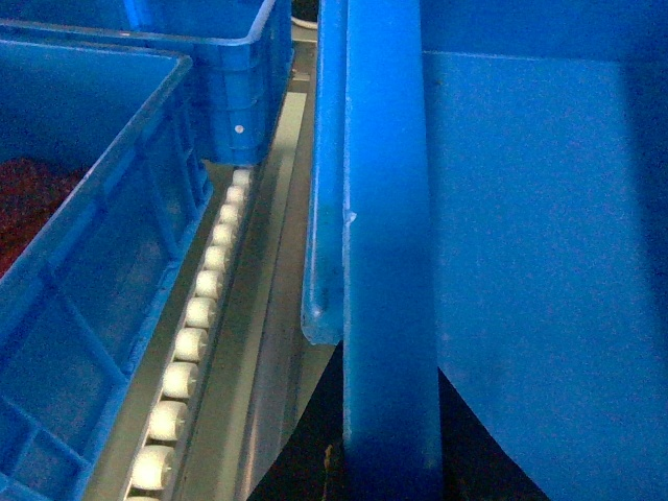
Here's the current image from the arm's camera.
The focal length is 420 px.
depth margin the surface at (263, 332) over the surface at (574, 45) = 11.9 centimeters
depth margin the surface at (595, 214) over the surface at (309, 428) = 18.7 centimeters
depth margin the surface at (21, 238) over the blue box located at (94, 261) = 12.0 centimeters
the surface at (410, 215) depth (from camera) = 7.2 centimeters
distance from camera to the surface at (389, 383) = 6.5 centimeters
